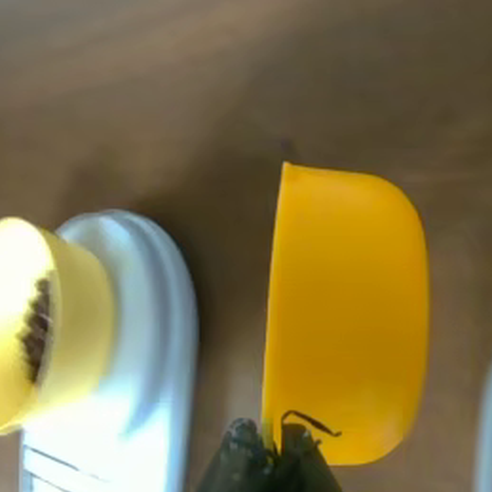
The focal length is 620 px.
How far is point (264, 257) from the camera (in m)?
0.341
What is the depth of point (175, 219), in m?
0.398
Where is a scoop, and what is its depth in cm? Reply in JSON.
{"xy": [342, 308], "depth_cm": 10.8}
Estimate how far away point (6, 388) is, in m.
0.379
